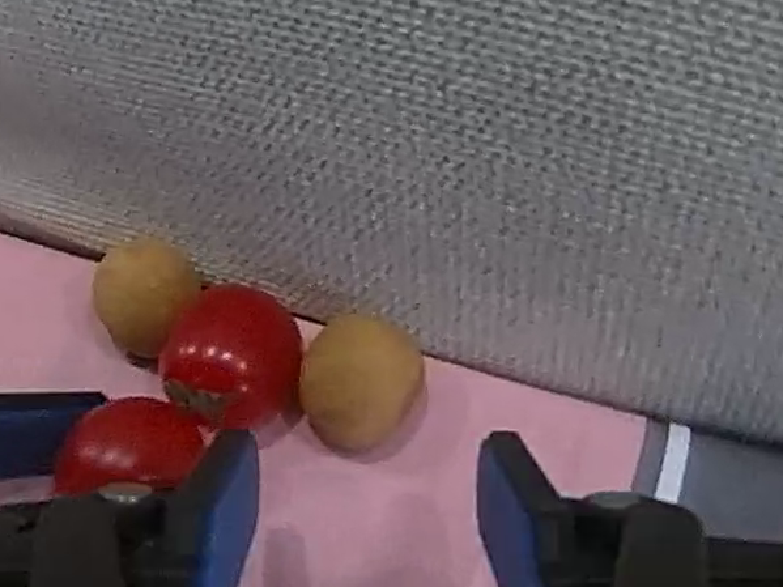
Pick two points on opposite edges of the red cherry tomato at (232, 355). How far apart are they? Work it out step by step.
True size ≈ 2.9 cm
Edges: (178, 319), (294, 396)
Apparent size = √((294 − 178)² + (396 − 319)²) = 139 px
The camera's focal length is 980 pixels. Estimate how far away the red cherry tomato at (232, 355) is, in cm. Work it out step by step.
Distance from the camera = focal length × true size / apparent size = 980 × 2.9 / 139 = 20.4 cm
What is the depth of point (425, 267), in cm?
19.7
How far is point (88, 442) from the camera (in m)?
0.173
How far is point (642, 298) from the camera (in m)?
0.181
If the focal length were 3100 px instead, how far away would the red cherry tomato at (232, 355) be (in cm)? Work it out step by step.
Distance from the camera = focal length × true size / apparent size = 3100 × 2.9 / 139 = 64.7 cm
